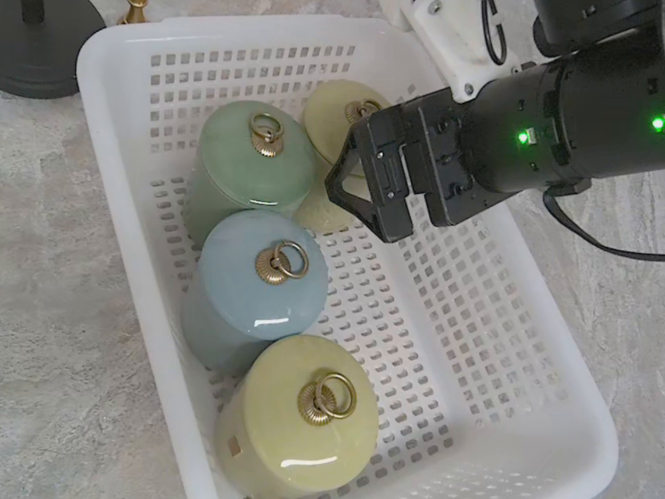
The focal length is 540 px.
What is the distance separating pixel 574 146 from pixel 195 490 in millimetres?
227

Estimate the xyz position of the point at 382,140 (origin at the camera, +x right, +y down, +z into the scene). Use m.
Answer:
(0.026, -0.055, 0.296)

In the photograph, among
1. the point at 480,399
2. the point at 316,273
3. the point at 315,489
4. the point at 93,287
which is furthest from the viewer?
the point at 480,399

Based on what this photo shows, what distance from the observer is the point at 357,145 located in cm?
31.6

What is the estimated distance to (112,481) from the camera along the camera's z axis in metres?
0.320

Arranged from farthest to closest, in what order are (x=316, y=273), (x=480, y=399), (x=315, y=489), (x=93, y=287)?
(x=480, y=399)
(x=93, y=287)
(x=316, y=273)
(x=315, y=489)

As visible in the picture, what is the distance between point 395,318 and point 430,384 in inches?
2.21

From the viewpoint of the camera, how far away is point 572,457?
341 millimetres

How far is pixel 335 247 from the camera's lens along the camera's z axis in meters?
0.447

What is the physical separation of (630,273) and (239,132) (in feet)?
1.423

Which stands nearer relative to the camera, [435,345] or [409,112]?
[409,112]

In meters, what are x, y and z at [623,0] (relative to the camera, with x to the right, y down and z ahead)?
(0.109, -0.087, 0.208)

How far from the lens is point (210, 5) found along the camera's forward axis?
0.505 meters

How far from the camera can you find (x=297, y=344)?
1.003ft

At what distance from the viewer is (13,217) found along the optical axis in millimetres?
360

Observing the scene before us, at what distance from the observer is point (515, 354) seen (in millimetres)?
386

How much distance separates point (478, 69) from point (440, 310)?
0.199 m

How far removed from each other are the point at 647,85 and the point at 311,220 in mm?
258

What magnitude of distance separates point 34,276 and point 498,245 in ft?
1.061

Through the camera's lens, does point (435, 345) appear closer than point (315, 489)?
No

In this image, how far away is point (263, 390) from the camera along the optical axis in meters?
0.289

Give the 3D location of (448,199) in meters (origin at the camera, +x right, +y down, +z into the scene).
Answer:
(0.061, -0.024, 0.292)

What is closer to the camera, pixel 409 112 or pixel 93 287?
pixel 409 112
